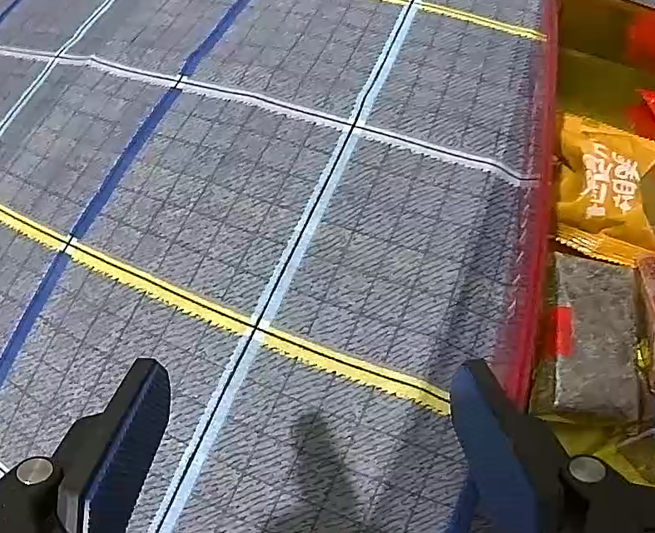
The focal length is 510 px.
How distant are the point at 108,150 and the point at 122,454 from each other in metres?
0.206

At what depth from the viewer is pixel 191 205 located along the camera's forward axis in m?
0.229

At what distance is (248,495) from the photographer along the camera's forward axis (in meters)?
0.177

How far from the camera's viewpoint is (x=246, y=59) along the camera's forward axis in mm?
268

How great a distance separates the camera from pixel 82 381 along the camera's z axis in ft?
0.648

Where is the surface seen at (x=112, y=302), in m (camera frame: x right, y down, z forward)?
(-0.094, 0.017, 0.212)

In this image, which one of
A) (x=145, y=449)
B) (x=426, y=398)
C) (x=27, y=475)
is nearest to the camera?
(x=27, y=475)

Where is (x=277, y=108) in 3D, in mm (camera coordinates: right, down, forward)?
(-25, -80, 251)

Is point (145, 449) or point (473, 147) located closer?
point (145, 449)

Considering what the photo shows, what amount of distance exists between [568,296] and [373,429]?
87 mm

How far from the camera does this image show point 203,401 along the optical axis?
0.633 ft

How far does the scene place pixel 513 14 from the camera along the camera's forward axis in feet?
0.906

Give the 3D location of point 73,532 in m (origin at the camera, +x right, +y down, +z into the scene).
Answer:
(-0.039, 0.042, 0.065)

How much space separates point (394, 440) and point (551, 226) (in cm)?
10.4

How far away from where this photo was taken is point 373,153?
0.776 feet

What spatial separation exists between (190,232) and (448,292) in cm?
11.5

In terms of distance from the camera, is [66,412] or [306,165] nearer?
[66,412]

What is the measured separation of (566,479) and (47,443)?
196 millimetres

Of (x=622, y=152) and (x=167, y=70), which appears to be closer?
(x=622, y=152)

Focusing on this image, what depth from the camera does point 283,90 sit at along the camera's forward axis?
10.09 inches

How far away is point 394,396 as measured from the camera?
0.189 meters

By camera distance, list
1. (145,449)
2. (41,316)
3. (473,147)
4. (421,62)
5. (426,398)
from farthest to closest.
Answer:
(421,62), (473,147), (41,316), (426,398), (145,449)

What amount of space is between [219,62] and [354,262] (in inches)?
5.72
